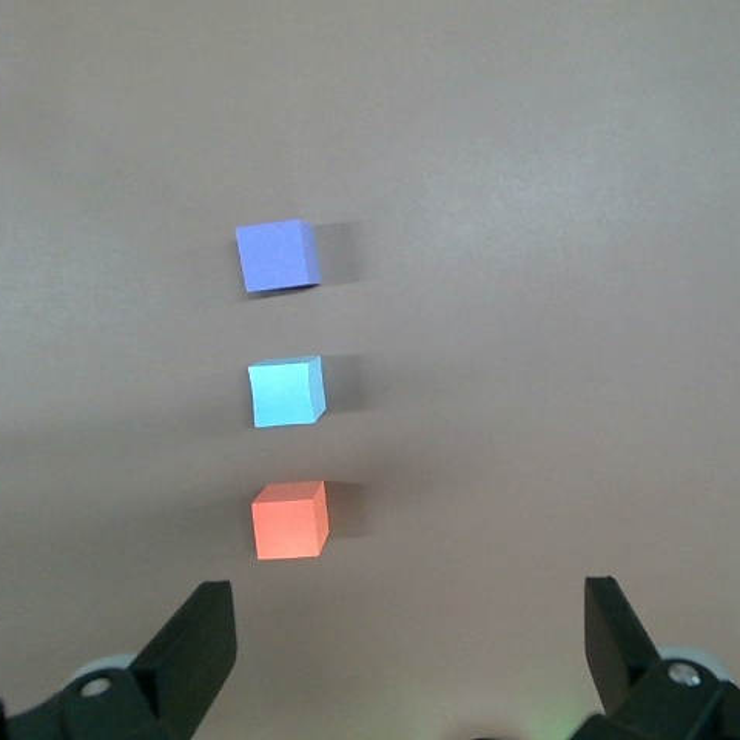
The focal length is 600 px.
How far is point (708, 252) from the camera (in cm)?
62.0
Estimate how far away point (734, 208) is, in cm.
61.3
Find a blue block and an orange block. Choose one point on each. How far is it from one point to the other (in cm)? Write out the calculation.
Blue block: at (279, 258), depth ≈ 56.0 cm
Orange block: at (289, 509), depth ≈ 59.5 cm
Offset across the image ≈ 24.4 cm
Depth offset = 59.5 − 56.0 = 3.5 cm
Distance = √(offset across the image² + depth offset²) = √(24.4² + 3.5²) = 24.6 cm
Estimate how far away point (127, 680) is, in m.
0.109
